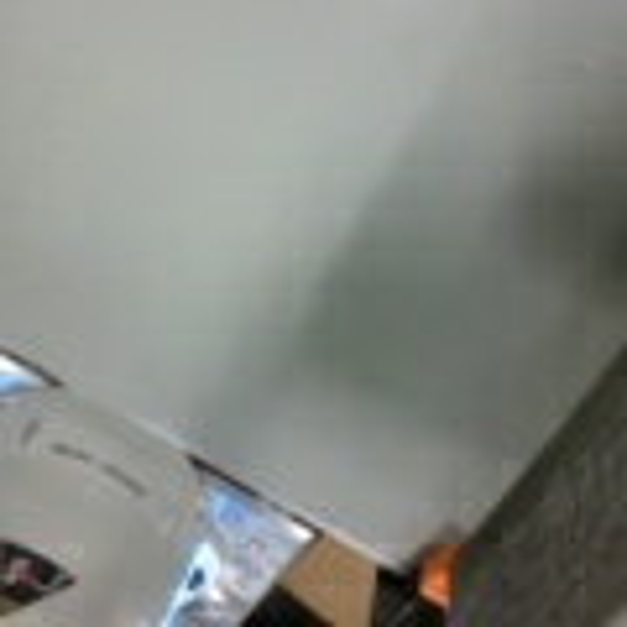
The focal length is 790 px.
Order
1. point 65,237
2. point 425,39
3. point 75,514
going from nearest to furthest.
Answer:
point 425,39, point 65,237, point 75,514

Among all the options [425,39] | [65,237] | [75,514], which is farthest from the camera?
[75,514]

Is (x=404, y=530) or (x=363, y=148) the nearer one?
(x=363, y=148)

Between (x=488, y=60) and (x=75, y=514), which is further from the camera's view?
(x=75, y=514)

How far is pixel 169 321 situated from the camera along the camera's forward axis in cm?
27.5

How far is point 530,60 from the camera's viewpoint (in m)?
0.22

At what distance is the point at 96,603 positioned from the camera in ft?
1.15

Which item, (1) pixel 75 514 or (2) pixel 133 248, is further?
(1) pixel 75 514

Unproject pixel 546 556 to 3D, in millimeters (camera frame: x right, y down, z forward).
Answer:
(39, 41, 151)

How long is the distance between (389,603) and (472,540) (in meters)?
0.14

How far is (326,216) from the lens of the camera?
0.816 feet

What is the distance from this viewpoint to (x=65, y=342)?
0.28m

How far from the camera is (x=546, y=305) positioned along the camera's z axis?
0.826 ft

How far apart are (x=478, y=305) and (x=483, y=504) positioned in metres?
0.08

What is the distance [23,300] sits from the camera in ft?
0.92

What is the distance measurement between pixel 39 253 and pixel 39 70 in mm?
60

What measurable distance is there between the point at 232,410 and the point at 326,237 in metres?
0.08

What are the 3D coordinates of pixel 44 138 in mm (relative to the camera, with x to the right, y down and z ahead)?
(-92, -62, 250)

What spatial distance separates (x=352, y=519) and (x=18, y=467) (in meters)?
0.17

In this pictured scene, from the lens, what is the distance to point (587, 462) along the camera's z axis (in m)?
0.16

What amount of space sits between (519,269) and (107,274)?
137 mm

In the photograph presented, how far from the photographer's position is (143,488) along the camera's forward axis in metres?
0.40

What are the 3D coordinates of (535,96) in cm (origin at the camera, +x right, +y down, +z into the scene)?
(5.5, -6.8, 22.5)
